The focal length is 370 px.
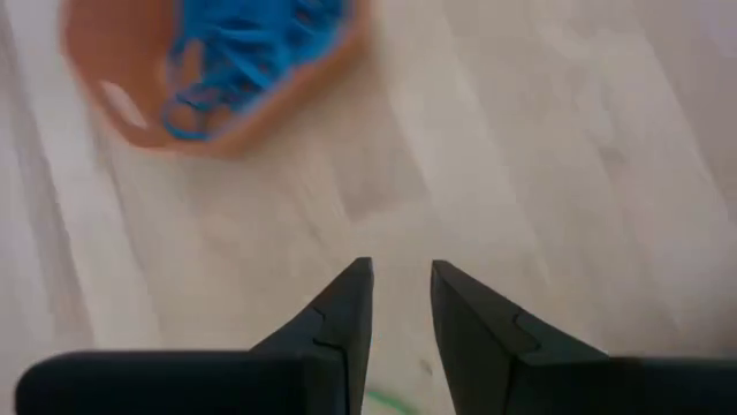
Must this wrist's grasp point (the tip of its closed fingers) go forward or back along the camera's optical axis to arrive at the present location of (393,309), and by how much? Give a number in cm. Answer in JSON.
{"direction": "forward", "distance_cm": 10.5}

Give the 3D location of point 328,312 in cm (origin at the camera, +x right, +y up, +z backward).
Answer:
(-0.8, -1.9, -7.1)

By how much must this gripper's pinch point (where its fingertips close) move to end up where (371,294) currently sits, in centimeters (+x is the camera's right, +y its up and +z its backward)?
(-1.1, -0.1, 2.1)

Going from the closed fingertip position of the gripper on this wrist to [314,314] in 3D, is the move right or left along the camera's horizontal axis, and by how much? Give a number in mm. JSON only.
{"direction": "left", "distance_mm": 21}

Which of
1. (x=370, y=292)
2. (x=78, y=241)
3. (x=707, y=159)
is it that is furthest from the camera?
(x=78, y=241)

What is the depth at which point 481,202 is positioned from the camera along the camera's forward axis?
20.9 centimetres

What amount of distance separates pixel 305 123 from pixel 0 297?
0.248 m

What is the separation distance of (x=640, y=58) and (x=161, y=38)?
282mm

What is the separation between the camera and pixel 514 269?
0.671 ft

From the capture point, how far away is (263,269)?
22.9cm

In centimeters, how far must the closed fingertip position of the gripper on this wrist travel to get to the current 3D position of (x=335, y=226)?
11.8

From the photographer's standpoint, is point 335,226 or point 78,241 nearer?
point 335,226

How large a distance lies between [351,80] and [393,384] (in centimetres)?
17.9

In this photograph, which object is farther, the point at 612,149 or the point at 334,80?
the point at 334,80

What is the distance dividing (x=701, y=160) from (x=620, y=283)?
0.075 meters

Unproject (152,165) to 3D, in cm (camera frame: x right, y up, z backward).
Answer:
(-14.4, 2.9, -24.5)

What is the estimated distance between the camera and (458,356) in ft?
0.272

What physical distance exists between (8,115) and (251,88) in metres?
0.203

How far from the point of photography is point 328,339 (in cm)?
6.1

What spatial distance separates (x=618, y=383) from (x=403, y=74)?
0.206 m

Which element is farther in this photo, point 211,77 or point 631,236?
point 211,77

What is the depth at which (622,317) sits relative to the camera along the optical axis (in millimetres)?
194

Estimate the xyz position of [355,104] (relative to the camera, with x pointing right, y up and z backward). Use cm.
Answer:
(-1.0, 6.3, -22.5)

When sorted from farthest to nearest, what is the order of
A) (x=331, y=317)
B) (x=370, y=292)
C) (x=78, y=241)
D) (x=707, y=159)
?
(x=78, y=241) > (x=707, y=159) > (x=370, y=292) > (x=331, y=317)

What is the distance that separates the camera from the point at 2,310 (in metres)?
0.259

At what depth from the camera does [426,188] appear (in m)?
0.215

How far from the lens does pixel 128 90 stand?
0.716ft
